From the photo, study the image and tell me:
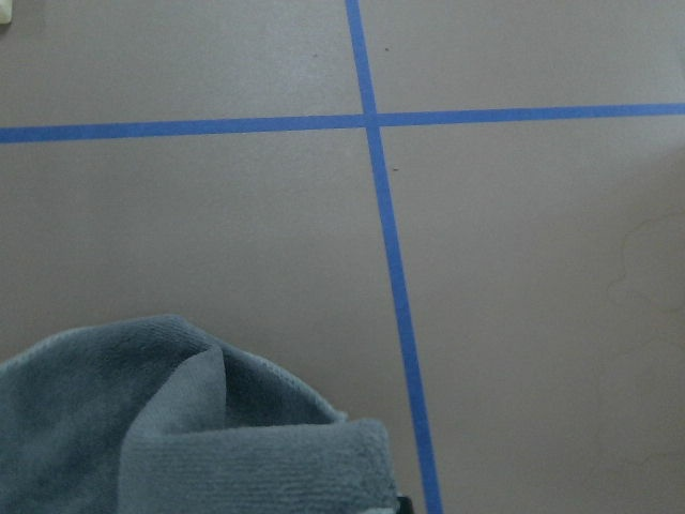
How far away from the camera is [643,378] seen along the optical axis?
13.54 inches

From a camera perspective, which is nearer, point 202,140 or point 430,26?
point 202,140

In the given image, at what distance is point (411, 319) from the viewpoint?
12.61 inches

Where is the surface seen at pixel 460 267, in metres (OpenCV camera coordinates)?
(0.079, 0.008, 0.336)

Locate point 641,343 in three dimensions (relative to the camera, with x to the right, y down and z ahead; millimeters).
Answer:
(211, 62, 350)

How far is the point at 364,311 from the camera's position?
1.034 feet

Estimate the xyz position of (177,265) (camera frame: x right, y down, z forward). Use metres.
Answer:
(-0.101, 0.006, 0.299)

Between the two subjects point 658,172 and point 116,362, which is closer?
point 116,362

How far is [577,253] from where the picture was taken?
0.36 m

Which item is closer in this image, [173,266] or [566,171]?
[173,266]

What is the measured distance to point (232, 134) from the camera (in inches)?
12.80

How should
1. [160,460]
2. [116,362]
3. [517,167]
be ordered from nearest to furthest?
[160,460] < [116,362] < [517,167]

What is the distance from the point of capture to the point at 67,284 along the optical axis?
0.932ft

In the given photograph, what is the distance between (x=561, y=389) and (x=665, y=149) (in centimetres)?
21.8

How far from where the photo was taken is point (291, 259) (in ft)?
1.03

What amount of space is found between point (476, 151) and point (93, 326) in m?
0.28

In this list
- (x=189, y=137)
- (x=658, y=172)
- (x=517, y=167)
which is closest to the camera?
(x=189, y=137)

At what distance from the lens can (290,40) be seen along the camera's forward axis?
0.35m

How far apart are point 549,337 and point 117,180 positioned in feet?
0.98

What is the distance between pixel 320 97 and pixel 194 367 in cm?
20.1

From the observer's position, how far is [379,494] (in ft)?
0.51

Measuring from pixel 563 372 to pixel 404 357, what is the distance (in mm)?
112

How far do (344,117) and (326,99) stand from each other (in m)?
0.02
